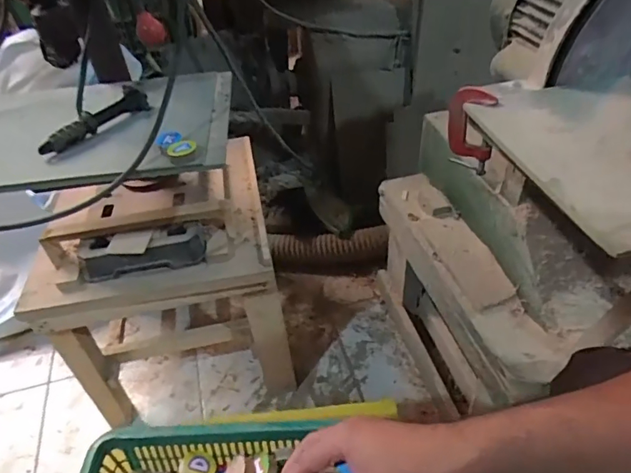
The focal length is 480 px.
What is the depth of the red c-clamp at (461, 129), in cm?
53.2
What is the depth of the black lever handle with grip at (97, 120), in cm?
56.9
